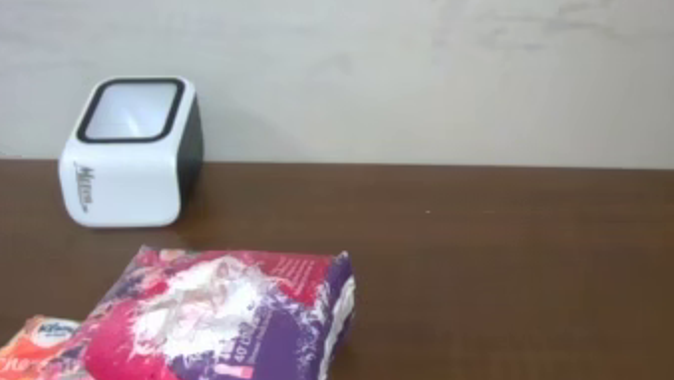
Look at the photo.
Prompt: Please determine how far apart the spot at (428, 361) and the spot at (633, 355) are. Answer in cm.
Response: ~12.2 cm

Prompt: What is the distance between the camera and the spot at (448, 365) in cm?
Response: Looks like 36.2 cm.

Prompt: I'm checking: the spot at (406, 349) further than 82 cm from the camera?
Response: No

